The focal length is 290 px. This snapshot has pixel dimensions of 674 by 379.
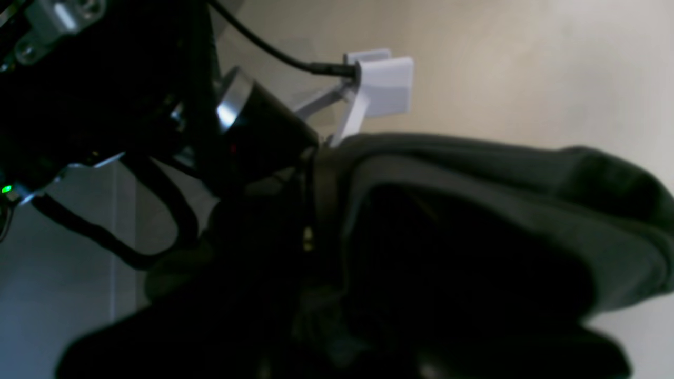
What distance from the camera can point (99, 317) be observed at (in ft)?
3.520

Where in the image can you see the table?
(500,68)
